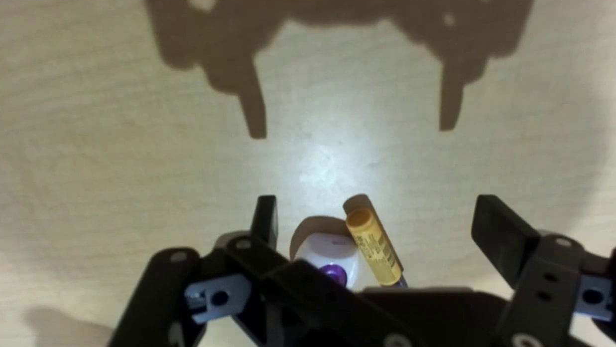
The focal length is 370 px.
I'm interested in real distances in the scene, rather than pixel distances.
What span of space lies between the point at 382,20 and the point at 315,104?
1.84 inches

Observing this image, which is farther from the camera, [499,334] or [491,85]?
[491,85]

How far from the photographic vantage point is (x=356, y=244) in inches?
8.48

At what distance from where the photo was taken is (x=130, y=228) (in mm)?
209

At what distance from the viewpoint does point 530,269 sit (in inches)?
3.76

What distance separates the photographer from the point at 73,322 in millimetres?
250

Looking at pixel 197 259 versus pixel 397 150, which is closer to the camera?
pixel 197 259

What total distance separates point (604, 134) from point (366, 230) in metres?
0.13

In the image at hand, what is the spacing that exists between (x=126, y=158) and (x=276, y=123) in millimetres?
78

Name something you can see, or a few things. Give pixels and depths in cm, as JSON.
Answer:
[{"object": "white trinket", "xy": [327, 252], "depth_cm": 20.5}, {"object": "yellow lip-balm tube", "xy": [376, 250], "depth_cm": 20.6}]

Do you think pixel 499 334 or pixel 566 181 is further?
pixel 566 181

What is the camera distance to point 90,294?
0.24 meters

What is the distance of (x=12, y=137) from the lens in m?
0.18

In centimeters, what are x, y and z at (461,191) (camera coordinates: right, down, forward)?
(8.7, 1.0, 20.6)

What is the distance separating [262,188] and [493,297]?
5.07 inches

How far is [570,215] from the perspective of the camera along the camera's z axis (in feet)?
0.72

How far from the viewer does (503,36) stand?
0.16 meters

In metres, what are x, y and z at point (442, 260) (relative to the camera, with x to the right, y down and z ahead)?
(0.087, 0.056, 0.234)
